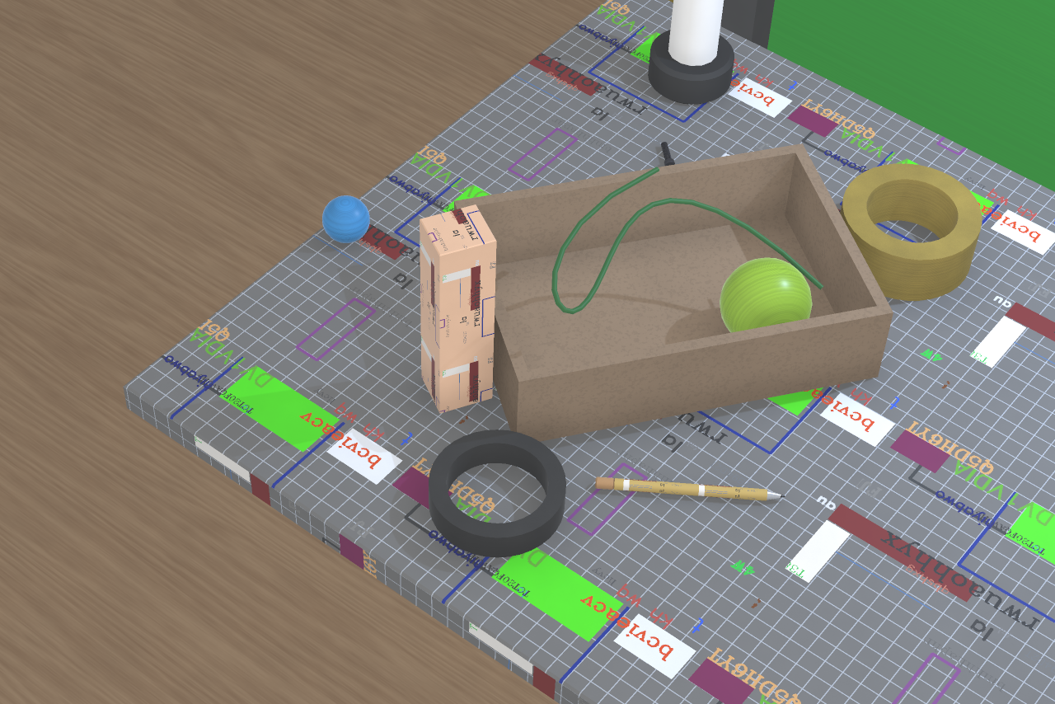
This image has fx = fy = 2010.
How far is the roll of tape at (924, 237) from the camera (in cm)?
174.1
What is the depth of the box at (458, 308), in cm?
154.8
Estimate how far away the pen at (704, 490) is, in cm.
151.5
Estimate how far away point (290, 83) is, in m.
3.167
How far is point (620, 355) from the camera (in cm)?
151.1
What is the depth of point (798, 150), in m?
1.672
